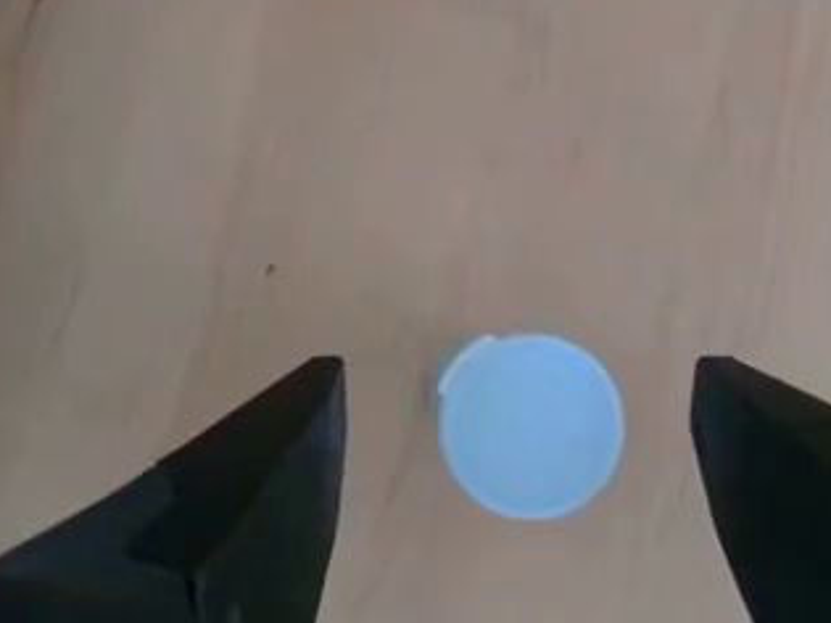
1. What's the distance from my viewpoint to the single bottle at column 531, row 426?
I'd estimate 118 mm.
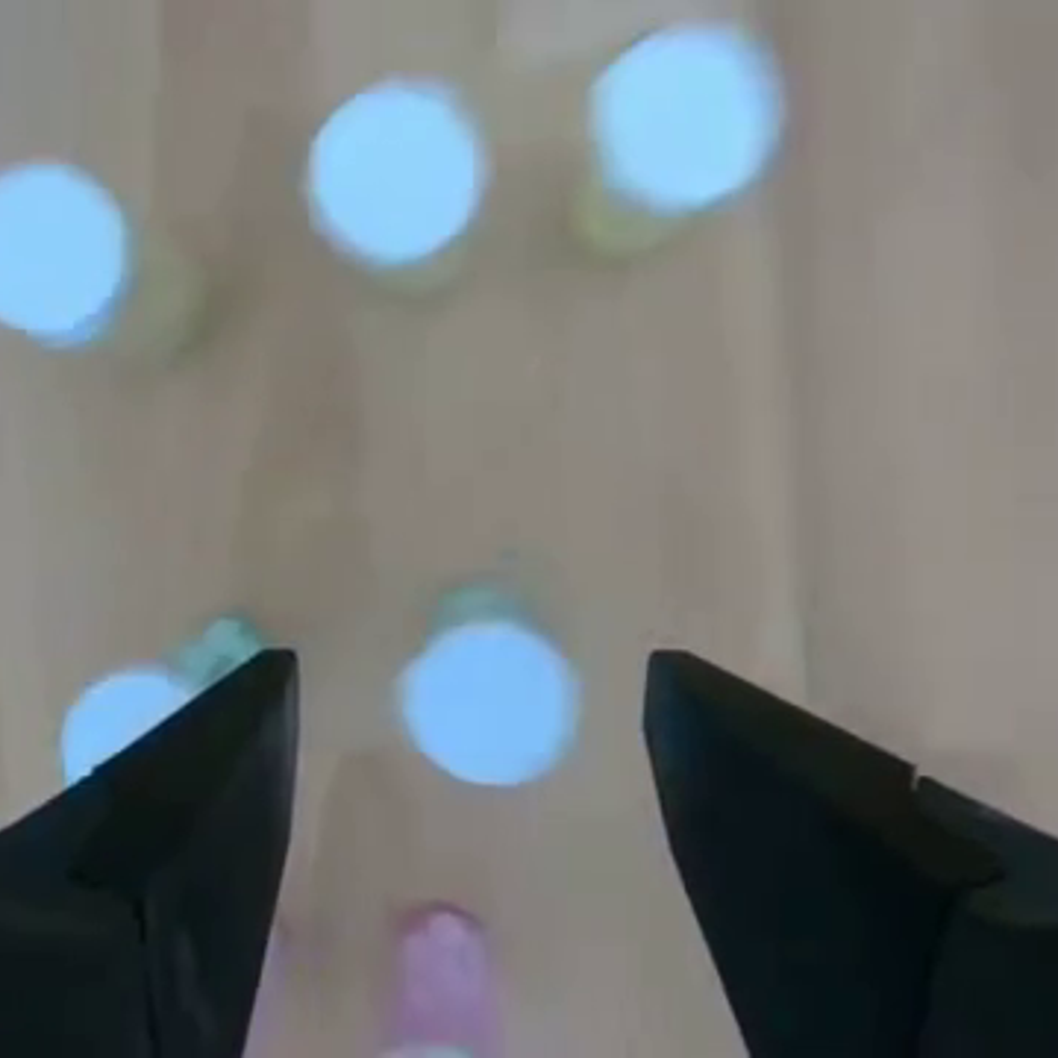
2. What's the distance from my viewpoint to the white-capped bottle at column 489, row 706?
I'd estimate 148 mm.
